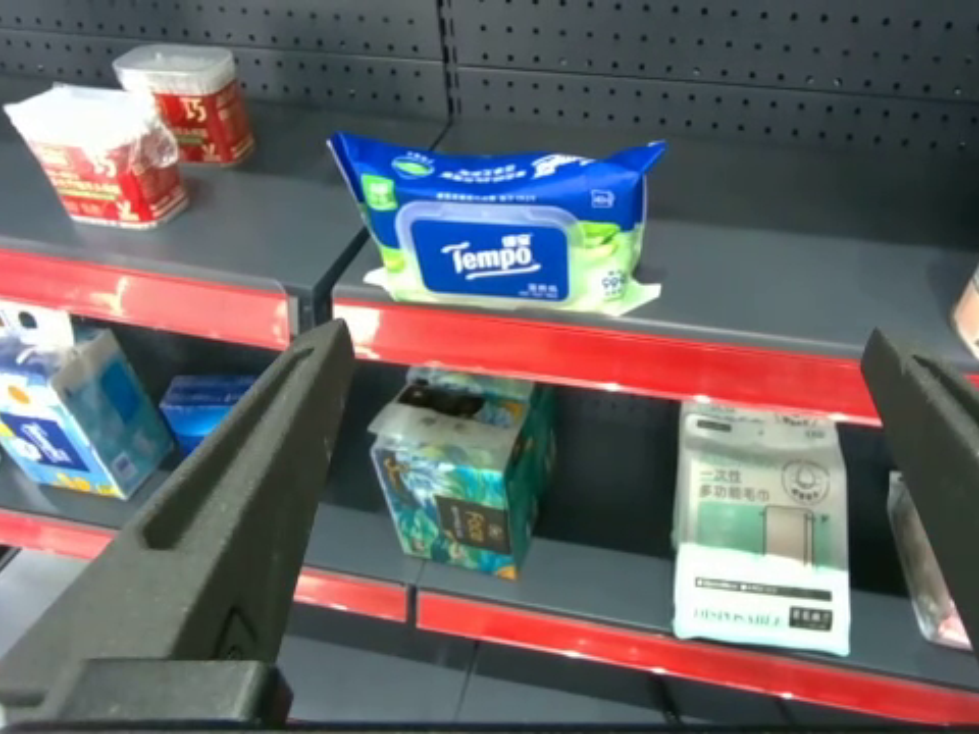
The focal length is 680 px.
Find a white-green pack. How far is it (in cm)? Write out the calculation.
Position in the image: (759, 527)
Edge pixels: (673, 522), (844, 534)
Size in the image = √((844 - 673)² + (534 - 522)²) = 171 px
Real size ≈ 17.3 cm
Distance from the camera = focal length × real size / size in the image = 680 × 17.3 / 171 = 68.8 cm
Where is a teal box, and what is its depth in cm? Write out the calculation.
Position in the image: (62, 404)
Edge pixels: (21, 343), (124, 498)
Size in the image = √((124 - 21)² + (498 - 343)²) = 186 px
Real size ≈ 19.5 cm
Distance from the camera = focal length × real size / size in the image = 680 × 19.5 / 186 = 71.3 cm
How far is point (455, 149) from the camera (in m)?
0.60
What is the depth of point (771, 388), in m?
0.42
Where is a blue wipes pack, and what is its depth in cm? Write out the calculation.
Position in the image: (506, 231)
Edge pixels: (365, 219), (640, 228)
Size in the image = √((640 - 365)² + (228 - 219)²) = 275 px
Real size ≈ 16.4 cm
Distance from the camera = focal length × real size / size in the image = 680 × 16.4 / 275 = 40.6 cm
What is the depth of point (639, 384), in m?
0.43
